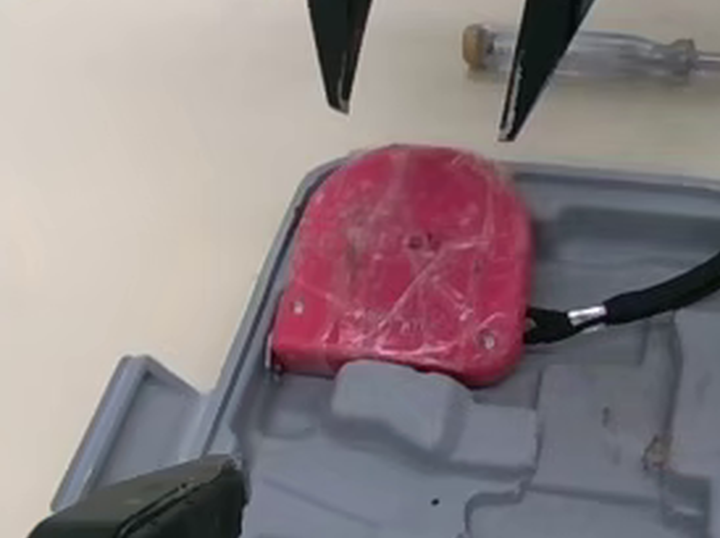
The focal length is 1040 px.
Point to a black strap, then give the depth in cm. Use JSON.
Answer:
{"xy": [674, 289], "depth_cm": 23.1}

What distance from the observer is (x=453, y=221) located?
253 mm

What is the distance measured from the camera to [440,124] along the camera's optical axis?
1.045 ft

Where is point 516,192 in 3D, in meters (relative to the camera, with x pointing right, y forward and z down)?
(0.040, 0.258, -0.019)

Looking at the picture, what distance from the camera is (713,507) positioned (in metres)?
0.196

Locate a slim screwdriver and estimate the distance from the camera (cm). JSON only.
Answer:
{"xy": [674, 56], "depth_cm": 30.6}

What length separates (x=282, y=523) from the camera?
22.8 cm

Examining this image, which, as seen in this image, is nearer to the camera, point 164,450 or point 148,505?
point 148,505

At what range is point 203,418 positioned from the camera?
23.4 centimetres

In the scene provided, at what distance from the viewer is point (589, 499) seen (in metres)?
0.218

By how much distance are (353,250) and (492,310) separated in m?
0.038

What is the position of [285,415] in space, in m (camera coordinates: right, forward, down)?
(-0.017, 0.249, 0.035)

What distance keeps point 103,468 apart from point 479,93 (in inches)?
6.66

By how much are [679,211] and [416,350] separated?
0.076m

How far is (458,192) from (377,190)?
20 mm

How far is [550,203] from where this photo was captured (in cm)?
26.1

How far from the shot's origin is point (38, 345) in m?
0.291
